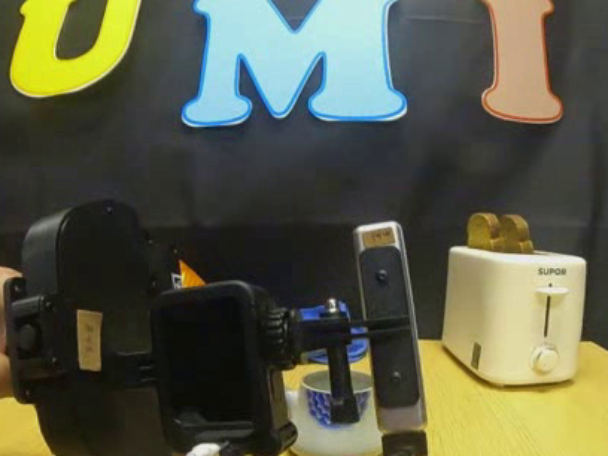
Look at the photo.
Q: For this image, determine the depth of the surface at (x=602, y=134). (Unit: centimeters) Just the number.
A: 69.7
Q: how far is the surface at (x=583, y=210) from the surface at (x=602, y=134) in real life
(Unit: centimeters) Just the number.
A: 16.2
Q: Estimate the distance between the camera and the surface at (x=188, y=2). (Unit: centimeters) Just the number.
A: 75.2
Q: What's the distance from my viewpoint to the surface at (x=547, y=249)? (Unit: centimeters) Just the number.
A: 70.3
Q: Checking: how far is the surface at (x=479, y=356) from my camera right now? (Unit: centimeters) Just the number.
A: 50.2
